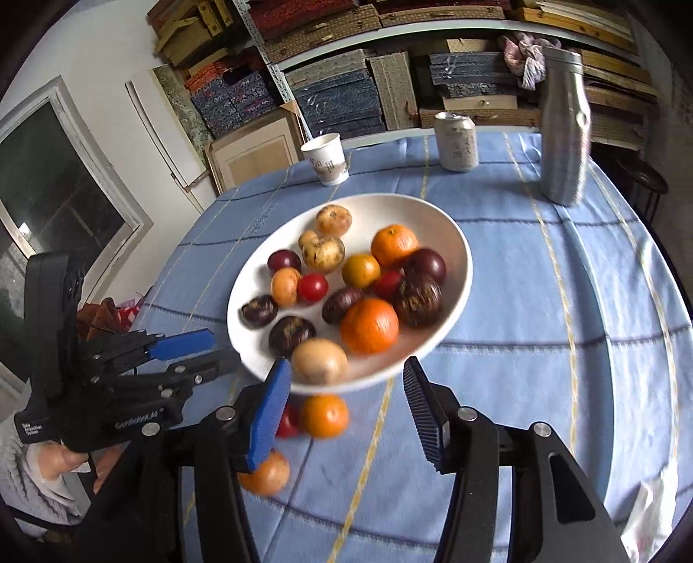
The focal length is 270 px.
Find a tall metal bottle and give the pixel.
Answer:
(563, 126)

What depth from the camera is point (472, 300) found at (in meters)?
0.227

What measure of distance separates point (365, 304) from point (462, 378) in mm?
97

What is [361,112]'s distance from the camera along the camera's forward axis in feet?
3.475

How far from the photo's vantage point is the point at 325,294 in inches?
10.56

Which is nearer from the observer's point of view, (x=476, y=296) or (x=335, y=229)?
(x=476, y=296)

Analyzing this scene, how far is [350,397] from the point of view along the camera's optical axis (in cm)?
21.1

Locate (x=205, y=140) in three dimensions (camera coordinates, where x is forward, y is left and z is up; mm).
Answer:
(1283, 893, 962)

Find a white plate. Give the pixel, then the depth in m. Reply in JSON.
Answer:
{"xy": [451, 243], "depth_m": 0.243}

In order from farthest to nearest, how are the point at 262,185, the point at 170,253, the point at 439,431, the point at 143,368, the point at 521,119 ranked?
1. the point at 170,253
2. the point at 521,119
3. the point at 262,185
4. the point at 143,368
5. the point at 439,431

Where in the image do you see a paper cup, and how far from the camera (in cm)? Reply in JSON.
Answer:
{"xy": [327, 158], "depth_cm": 41.2}

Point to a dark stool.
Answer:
(641, 178)

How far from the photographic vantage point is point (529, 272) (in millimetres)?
222

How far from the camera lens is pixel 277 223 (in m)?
0.431

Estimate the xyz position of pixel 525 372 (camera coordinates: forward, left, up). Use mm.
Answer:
(171, -140, -61)

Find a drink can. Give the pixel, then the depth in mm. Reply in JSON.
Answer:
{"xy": [457, 141], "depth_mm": 319}

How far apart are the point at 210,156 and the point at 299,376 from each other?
5.214ft

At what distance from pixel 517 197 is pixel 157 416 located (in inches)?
16.75

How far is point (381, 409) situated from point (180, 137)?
1691 mm

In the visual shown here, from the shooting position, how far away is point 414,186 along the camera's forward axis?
1.219 ft

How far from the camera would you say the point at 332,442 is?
0.625ft

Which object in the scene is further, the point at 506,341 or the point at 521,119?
the point at 521,119
